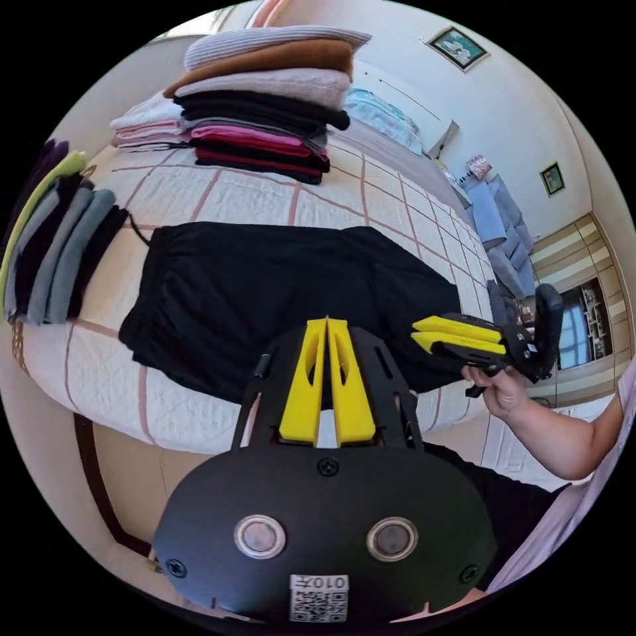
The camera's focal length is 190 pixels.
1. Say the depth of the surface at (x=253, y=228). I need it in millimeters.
The distance from the camera to the surface at (x=253, y=228) is 291 millimetres.
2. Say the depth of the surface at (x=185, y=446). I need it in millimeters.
The distance from the camera to the surface at (x=185, y=446) is 188 millimetres.
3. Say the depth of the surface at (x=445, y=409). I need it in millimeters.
The distance from the camera to the surface at (x=445, y=409) is 390 millimetres.
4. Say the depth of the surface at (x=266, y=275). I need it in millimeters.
The distance from the camera to the surface at (x=266, y=275) is 276 millimetres.
